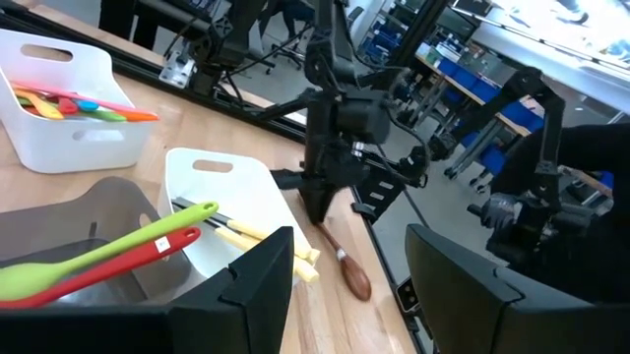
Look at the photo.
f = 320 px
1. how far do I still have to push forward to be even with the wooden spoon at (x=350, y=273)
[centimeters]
30.8 cm
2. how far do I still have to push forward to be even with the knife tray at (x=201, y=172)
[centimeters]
32.4 cm
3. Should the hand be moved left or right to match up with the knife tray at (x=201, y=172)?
left
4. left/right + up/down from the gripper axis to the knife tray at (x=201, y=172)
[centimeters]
left 17.3 cm and down 8.6 cm
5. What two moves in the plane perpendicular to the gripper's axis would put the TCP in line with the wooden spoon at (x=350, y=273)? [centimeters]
right 3.9 cm and down 24.2 cm
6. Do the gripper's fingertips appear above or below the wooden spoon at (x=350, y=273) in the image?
above
